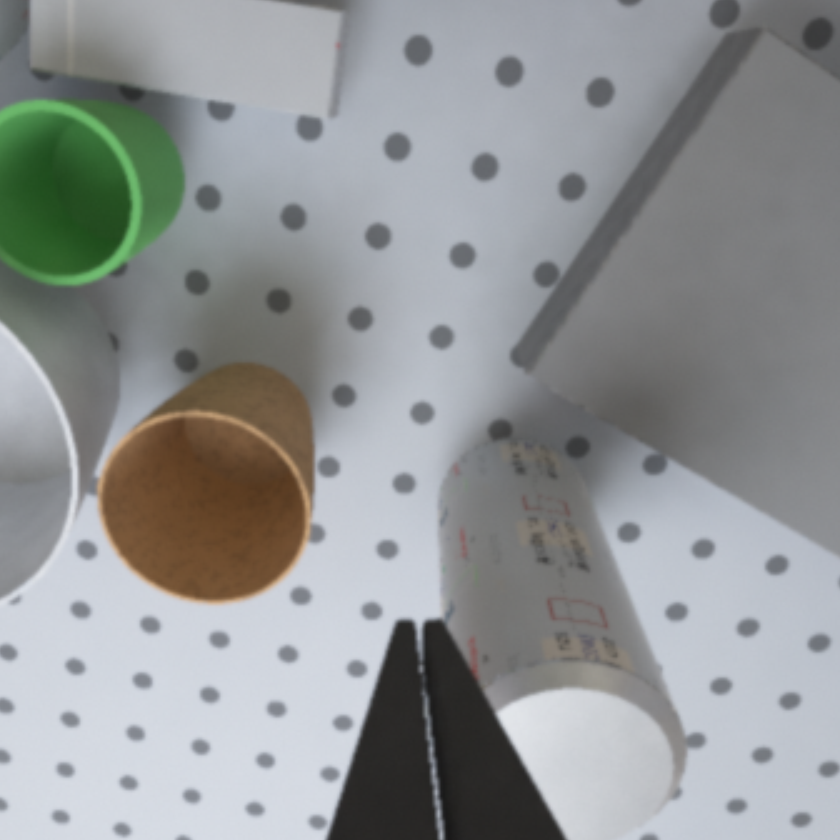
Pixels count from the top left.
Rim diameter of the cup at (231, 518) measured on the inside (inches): 2 inches
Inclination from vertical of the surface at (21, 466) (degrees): 90 deg
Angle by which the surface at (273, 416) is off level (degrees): 85 deg
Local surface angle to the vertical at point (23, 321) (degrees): 8 deg
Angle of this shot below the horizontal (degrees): 69 deg
